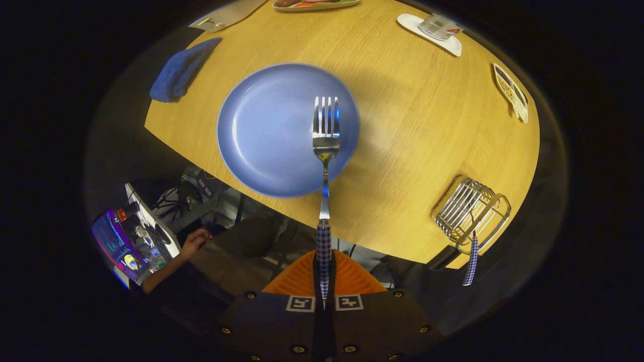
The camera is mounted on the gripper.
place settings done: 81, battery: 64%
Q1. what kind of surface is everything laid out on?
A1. it's all on a light wood-coloured table with a curved look from the wide lens.

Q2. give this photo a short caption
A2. gripper holding a fork over a blue plate

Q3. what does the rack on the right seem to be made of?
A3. it looks like it's made of shiny metal wire.

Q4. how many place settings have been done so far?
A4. 81 place settings have been done.

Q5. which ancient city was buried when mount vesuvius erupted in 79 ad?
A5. pompeii

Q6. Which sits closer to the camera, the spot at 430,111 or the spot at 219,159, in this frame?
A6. The spot at 430,111

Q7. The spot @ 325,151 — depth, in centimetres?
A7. 16.4 centimeters

